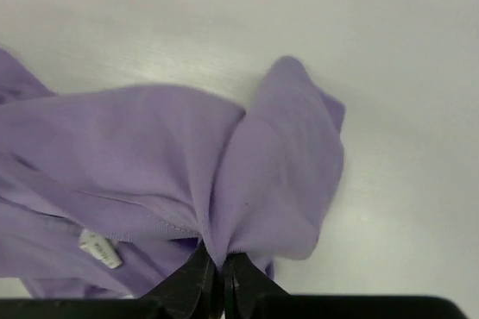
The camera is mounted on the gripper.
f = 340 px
Can I get the width of the label (meters)? Format: JSON
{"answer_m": 0.015}
How far is the label from where the picture was taken (meters)? Format: JSON
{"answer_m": 0.221}
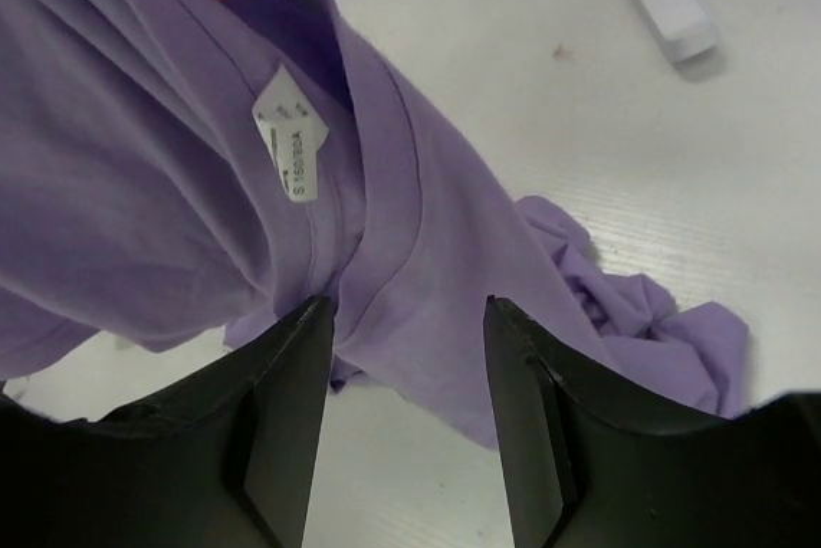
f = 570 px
How far is the label from where the picture was taken (meters)? Format: JSON
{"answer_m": 0.155}
